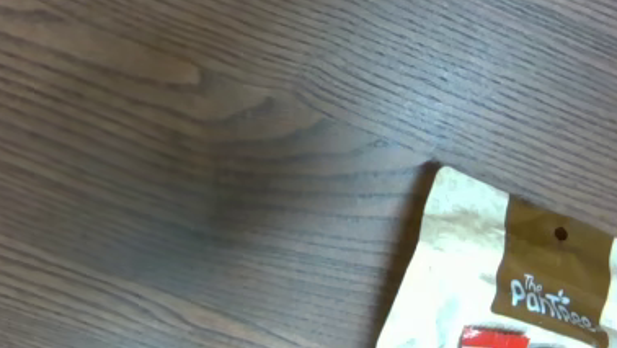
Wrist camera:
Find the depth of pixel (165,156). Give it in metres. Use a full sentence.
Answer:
The z-distance from the camera to pixel (165,156) is 0.281 m.
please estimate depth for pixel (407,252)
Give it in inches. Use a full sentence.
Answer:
From the viewpoint of this photo, pixel (407,252) is 11.5 in away.
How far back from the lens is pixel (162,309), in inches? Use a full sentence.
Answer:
Pixel (162,309) sits 11.6 in from the camera.
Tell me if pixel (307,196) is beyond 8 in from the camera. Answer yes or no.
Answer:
yes
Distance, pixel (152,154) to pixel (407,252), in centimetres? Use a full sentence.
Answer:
The distance of pixel (152,154) from pixel (407,252) is about 14.8 cm.
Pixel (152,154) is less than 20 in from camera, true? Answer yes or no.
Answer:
yes
